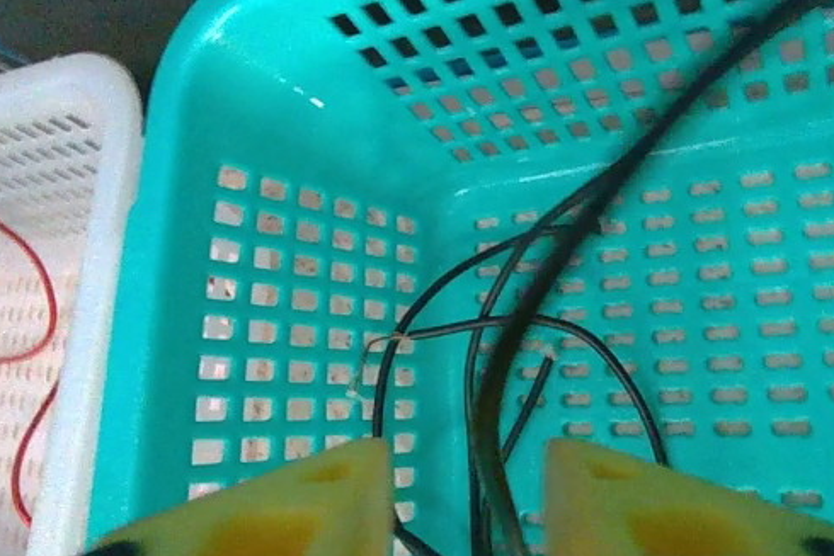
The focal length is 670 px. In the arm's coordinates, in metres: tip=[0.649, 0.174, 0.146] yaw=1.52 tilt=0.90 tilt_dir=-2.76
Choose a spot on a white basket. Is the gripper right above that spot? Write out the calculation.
White basket: at (36, 141)
Where the gripper would land: (658, 460)
Error right in the picture ≈ -0.201 m
Error up in the picture ≈ 0.113 m
Picture right, in the arm's axes = (cos(yaw), sin(yaw)) = (cos(1.52), sin(1.52)) = (0.051, 0.999)
Picture up, in the arm's axes = (-sin(yaw), cos(yaw)) = (-0.999, 0.051)
Move = error right × picture right + error up × picture up = -0.201 × (0.051, 0.999) + 0.113 × (-0.999, 0.051) = (-0.123, -0.195) m
New position = tip + move = (0.649, 0.174) + (-0.123, -0.195) = (0.526, -0.021) m
Length of the move = √((-0.123)² + (-0.195)²) = 0.231 m
Lined up (within 0.02 m)? 0.231 ≥ 0.02, so no
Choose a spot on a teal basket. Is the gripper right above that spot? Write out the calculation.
Teal basket: at (392, 89)
Where the gripper would land: (658, 460)
Error right in the picture ≈ -0.057 m
Error up in the picture ≈ 0.107 m
Picture right, in the arm's axes = (cos(yaw), sin(yaw)) = (cos(1.52), sin(1.52)) = (0.051, 0.999)
Picture up, in the arm's axes = (-sin(yaw), cos(yaw)) = (-0.999, 0.051)
Move = error right × picture right + error up × picture up = -0.057 × (0.051, 0.999) + 0.107 × (-0.999, 0.051) = (-0.110, -0.051) m
New position = tip + move = (0.649, 0.174) + (-0.110, -0.051) = (0.539, 0.123) m
Length of the move = √((-0.110)² + (-0.051)²) = 0.121 m
Lined up (within 0.02 m)? 0.121 ≥ 0.02, so no
